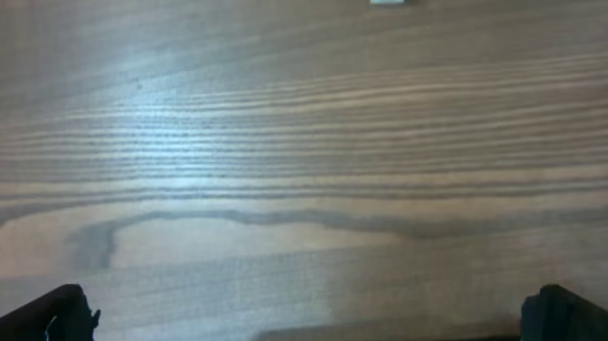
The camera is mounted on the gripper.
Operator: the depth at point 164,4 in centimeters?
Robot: Point 164,4 is at a depth of 44.1 cm.
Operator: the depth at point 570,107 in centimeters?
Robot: Point 570,107 is at a depth of 38.4 cm.
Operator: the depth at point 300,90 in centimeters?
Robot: Point 300,90 is at a depth of 41.7 cm.
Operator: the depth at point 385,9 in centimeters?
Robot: Point 385,9 is at a depth of 41.2 cm.
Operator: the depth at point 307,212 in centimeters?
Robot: Point 307,212 is at a depth of 40.8 cm.
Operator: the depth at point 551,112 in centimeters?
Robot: Point 551,112 is at a depth of 38.5 cm.
